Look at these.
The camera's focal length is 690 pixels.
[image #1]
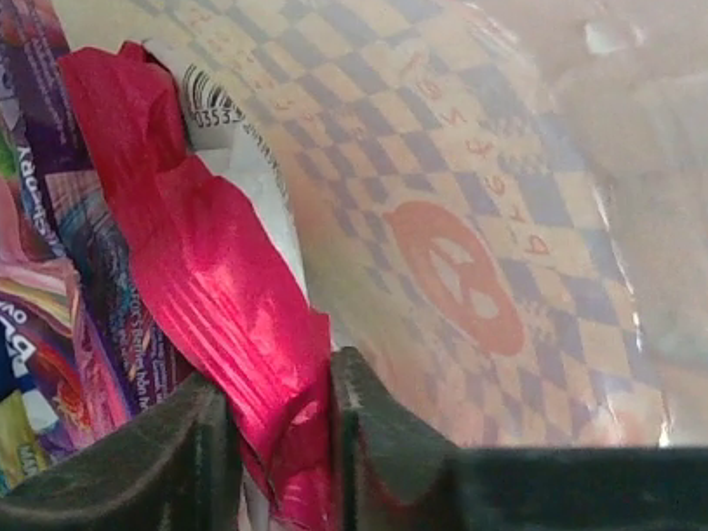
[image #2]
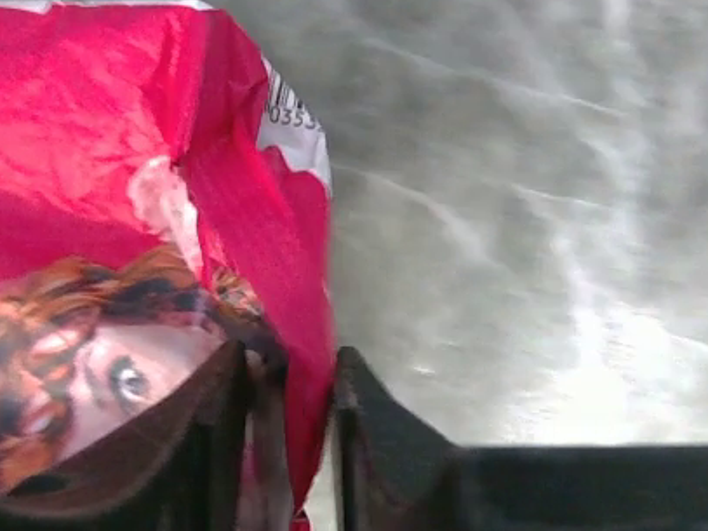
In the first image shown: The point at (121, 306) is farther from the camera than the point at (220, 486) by 2.8 cm.
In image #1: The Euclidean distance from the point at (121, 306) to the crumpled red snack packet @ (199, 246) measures 2.6 cm.
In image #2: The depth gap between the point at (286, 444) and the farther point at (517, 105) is 2.7 cm.
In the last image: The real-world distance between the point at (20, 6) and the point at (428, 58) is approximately 9.8 cm.
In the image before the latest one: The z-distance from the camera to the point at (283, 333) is 12.5 cm.
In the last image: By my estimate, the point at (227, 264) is 13.2 cm from the camera.
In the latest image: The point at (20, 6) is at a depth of 15.7 cm.
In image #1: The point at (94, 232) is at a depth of 14.2 cm.
